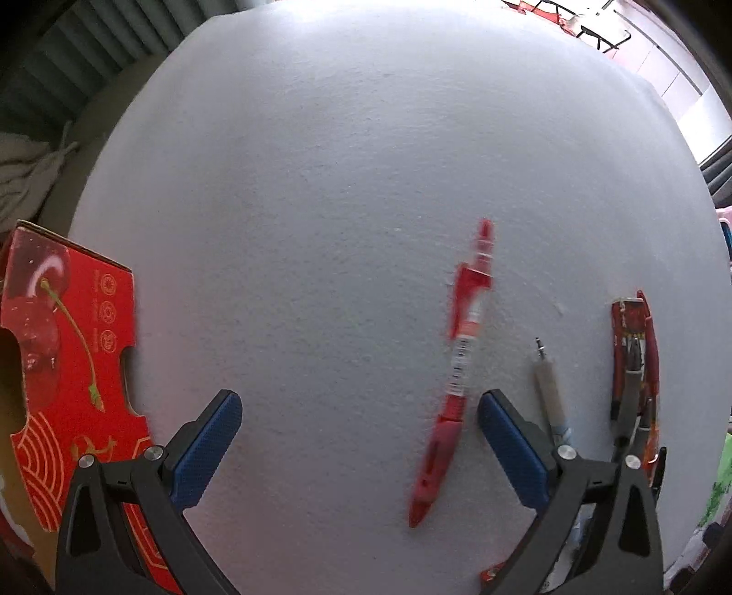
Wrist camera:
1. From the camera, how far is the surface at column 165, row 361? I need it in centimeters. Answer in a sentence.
That's 11.5 cm.
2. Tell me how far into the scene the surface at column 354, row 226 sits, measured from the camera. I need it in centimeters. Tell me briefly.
Depth: 12.1 cm.
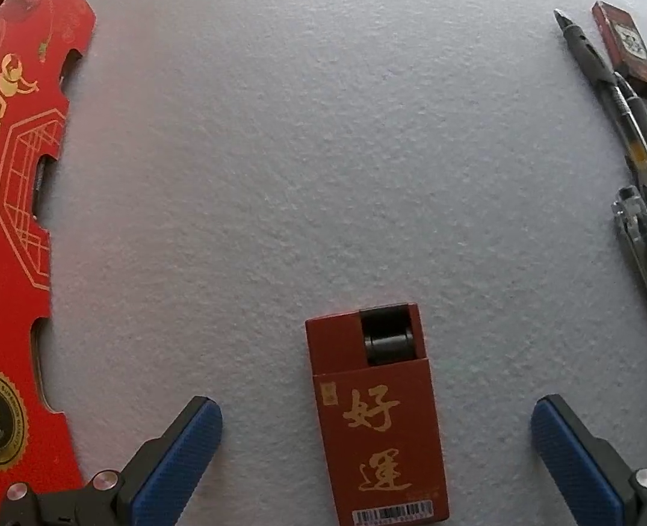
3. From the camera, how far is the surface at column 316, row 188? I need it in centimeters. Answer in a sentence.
That's 12.1 cm.
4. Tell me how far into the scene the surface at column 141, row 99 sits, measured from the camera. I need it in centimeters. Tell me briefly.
Depth: 14.4 cm.
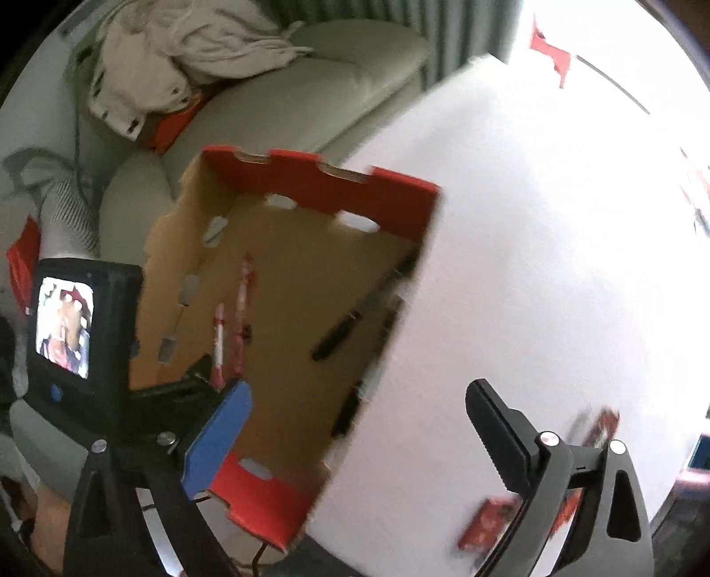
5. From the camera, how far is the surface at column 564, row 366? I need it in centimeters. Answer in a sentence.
That's 21.0 cm.
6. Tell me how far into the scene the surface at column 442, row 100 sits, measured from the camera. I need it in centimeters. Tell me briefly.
Depth: 29.0 cm.
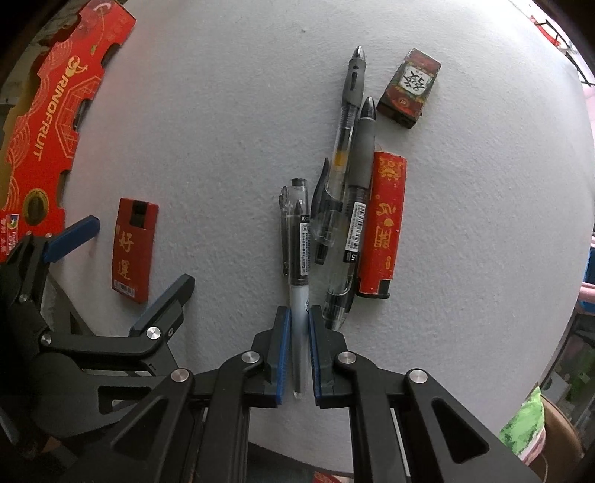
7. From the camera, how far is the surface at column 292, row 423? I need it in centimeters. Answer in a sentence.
That's 13.3 cm.
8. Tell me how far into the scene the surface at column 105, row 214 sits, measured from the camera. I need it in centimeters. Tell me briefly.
Depth: 12.3 cm.
